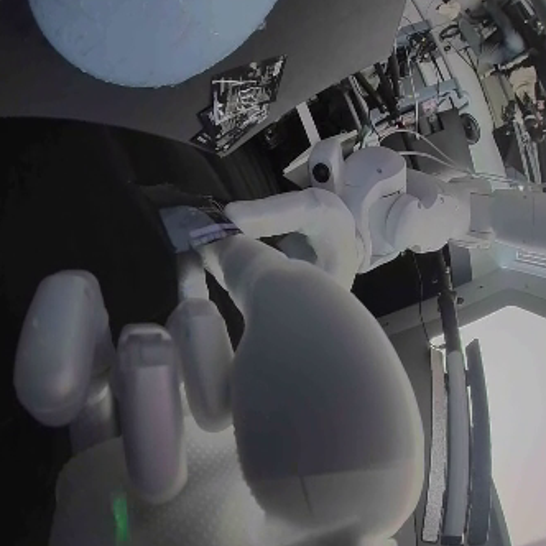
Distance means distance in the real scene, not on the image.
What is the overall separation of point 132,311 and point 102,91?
1.715ft

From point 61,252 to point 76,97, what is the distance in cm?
38.1

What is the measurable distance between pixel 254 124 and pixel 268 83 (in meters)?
0.17

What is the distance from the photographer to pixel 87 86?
0.20 m

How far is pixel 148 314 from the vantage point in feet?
2.12

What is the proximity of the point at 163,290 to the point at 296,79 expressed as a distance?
684 millimetres

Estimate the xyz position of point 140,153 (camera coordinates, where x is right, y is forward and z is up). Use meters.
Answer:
(-0.544, 0.788, 0.426)

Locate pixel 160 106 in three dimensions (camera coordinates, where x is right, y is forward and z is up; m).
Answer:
(-0.202, 0.345, 0.262)

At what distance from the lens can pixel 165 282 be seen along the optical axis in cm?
74.4

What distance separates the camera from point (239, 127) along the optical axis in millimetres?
572

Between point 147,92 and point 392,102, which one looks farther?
point 392,102

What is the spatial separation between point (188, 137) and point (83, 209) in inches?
14.51

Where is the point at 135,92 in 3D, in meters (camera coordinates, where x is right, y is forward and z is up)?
(-0.214, 0.279, 0.249)

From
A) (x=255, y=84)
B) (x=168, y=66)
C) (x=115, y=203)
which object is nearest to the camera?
(x=168, y=66)

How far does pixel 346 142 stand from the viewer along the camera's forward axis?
58.71 inches

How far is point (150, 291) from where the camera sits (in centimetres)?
68.1

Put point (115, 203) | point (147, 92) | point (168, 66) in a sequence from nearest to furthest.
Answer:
point (168, 66) → point (147, 92) → point (115, 203)

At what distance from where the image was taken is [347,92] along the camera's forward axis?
1432 mm

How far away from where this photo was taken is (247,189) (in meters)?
1.88

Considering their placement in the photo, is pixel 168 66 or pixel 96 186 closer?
pixel 168 66

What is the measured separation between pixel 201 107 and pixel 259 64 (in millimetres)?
144

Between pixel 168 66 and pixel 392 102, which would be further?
pixel 392 102

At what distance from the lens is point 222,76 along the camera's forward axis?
1.186ft
